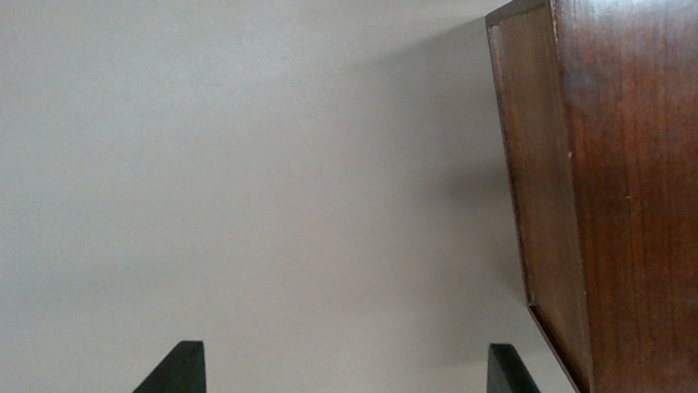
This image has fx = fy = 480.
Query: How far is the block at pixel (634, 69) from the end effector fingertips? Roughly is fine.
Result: About 274 mm
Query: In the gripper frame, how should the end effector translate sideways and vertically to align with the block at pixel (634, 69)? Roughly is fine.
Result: 180 mm to the right / 126 mm up
